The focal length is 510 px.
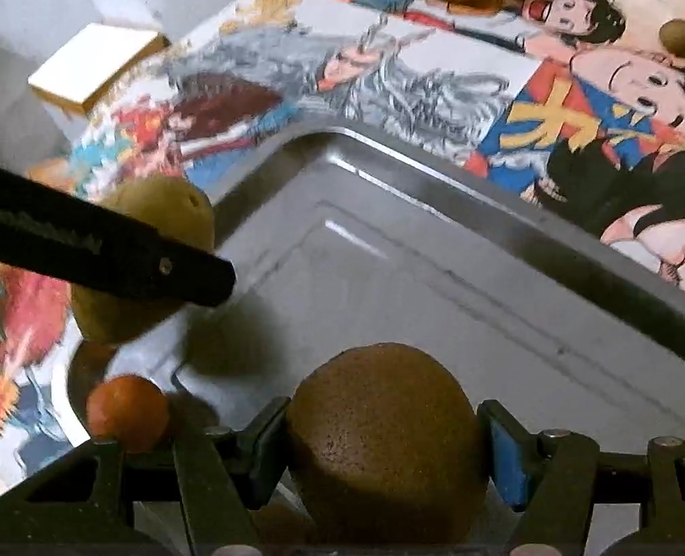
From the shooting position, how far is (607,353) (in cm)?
18.2

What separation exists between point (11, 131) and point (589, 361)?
2252 mm

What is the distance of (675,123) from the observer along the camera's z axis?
0.788 ft

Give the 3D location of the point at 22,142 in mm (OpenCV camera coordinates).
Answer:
(-1267, -530, 1665)

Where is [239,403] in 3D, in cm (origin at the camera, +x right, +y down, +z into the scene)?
(-4.2, 5.1, 20.1)

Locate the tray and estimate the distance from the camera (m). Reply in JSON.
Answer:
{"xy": [587, 241], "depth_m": 0.197}

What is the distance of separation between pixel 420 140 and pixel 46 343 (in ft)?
0.753

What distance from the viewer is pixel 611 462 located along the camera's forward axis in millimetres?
79

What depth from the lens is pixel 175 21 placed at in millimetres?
847

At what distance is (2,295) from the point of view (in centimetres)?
25.9

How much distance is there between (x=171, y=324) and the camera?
227mm

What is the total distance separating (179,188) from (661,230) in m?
0.211

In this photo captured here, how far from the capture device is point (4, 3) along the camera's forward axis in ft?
5.116

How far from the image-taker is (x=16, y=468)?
0.668 feet

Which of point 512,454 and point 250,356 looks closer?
point 512,454

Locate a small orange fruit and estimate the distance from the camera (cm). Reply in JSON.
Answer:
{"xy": [128, 412], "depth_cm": 18.1}

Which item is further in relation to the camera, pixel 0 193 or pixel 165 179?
pixel 165 179

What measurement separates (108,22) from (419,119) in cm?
114.2

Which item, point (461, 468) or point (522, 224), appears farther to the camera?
point (522, 224)

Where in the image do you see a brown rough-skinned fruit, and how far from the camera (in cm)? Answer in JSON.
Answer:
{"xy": [385, 441], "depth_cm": 10.6}
